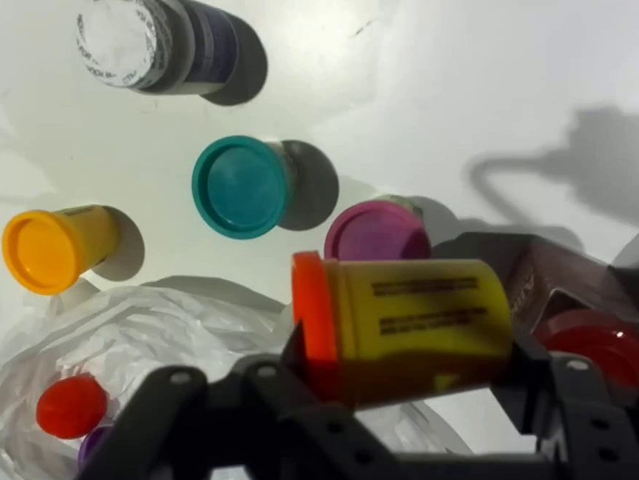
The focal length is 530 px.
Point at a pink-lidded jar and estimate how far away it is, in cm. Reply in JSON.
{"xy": [377, 230], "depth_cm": 25.4}
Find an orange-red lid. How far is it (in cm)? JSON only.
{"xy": [316, 324], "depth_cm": 14.1}
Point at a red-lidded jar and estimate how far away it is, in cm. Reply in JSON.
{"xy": [597, 344], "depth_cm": 18.3}
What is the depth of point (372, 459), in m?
0.09
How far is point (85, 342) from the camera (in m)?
0.37
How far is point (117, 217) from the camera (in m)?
0.35
